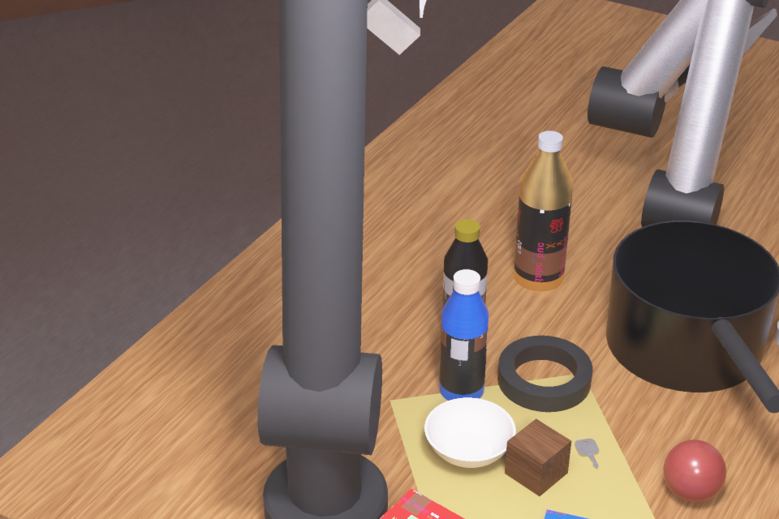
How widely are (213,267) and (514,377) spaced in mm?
1831

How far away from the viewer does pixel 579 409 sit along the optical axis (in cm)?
152.4

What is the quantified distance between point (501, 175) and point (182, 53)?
2472 mm

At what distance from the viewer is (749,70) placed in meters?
2.207

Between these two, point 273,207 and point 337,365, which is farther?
point 273,207

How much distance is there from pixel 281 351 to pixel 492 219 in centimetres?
63.4

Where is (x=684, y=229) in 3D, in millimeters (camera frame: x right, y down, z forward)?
(375, -38, 1644)

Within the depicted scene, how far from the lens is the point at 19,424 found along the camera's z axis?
2.801 m

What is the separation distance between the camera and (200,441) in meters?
1.481

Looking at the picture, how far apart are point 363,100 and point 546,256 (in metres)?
0.588

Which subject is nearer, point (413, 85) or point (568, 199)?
point (568, 199)

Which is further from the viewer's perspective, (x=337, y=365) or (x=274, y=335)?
(x=274, y=335)

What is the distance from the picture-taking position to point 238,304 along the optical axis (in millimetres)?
1685

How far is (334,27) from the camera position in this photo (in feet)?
3.600

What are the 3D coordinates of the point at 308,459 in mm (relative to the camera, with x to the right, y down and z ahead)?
(-81, 201, 1297)

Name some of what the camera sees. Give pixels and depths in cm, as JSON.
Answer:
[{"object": "pot", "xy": [696, 287], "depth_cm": 168.9}, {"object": "bowl", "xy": [469, 431], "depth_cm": 148.8}]

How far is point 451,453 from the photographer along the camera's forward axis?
1.460m

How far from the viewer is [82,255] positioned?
330.1 cm
